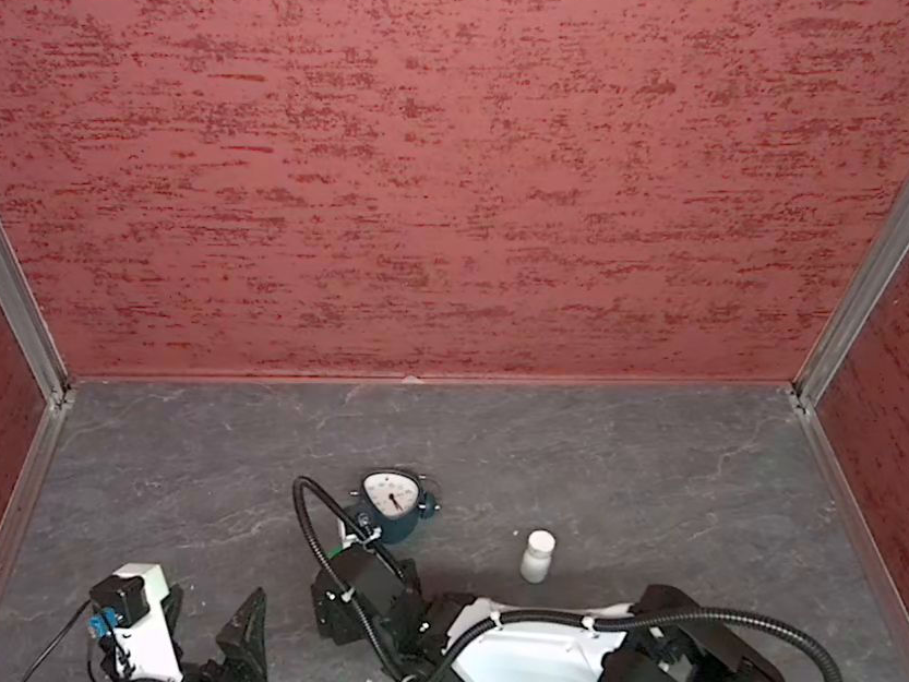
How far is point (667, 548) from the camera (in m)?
1.054
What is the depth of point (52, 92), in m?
0.918
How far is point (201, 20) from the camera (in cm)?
84.7
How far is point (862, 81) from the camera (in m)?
0.901
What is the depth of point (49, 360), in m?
1.223
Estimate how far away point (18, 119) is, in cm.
94.4
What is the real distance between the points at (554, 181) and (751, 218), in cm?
27.5
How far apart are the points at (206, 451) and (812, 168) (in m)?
0.888
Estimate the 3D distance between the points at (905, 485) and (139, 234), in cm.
107.8
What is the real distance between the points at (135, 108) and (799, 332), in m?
0.981
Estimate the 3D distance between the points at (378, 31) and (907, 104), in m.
0.625
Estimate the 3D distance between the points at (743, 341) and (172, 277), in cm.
85.4
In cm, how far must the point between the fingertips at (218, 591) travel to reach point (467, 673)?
22.9
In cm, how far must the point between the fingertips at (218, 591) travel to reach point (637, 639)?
35.6
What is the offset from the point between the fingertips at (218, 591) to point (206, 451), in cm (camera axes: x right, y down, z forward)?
-12.3, -12.8, 46.2
